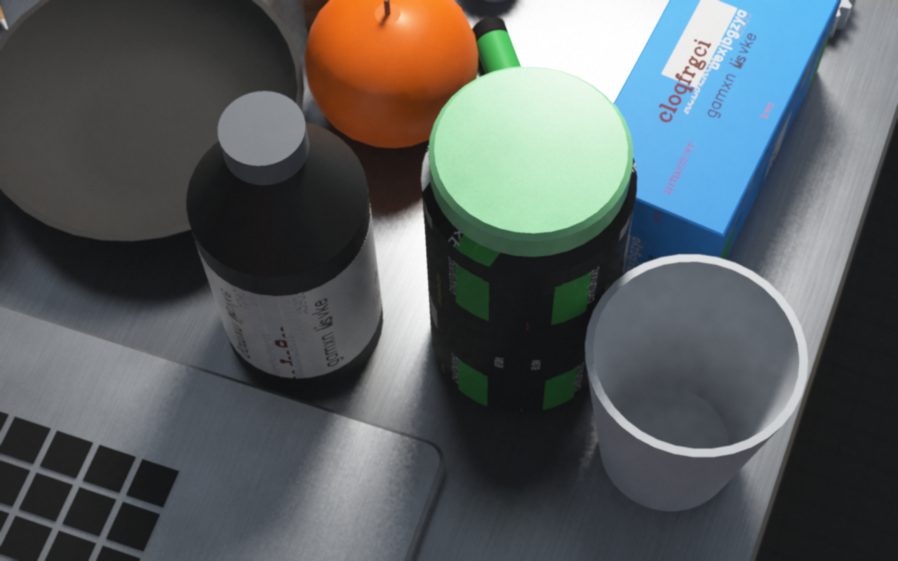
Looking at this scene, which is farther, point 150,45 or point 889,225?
point 889,225

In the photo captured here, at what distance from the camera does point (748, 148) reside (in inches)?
24.82

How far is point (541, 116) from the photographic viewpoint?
1.761 feet

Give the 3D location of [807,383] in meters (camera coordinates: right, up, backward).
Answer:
(0.150, -0.043, -0.655)

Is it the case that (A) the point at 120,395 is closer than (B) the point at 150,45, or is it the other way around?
(A) the point at 120,395

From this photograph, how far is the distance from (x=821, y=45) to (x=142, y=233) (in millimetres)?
303

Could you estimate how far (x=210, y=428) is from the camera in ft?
2.089

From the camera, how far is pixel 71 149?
0.707 metres

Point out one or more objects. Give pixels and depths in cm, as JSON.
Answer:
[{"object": "jar", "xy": [523, 231], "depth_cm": 51.7}, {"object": "bowl", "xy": [128, 105], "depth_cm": 71.7}]

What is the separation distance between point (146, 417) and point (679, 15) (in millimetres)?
278

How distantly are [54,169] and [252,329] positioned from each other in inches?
5.95

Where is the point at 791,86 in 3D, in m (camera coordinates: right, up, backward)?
(0.141, 0.080, -0.643)

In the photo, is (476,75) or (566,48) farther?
(566,48)

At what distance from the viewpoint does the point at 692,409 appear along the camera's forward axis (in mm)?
646

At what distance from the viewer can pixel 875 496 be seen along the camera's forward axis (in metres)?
1.491

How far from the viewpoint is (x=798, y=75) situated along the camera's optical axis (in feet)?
2.119

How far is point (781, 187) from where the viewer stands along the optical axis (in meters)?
0.697

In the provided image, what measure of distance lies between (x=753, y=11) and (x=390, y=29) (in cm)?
15.3
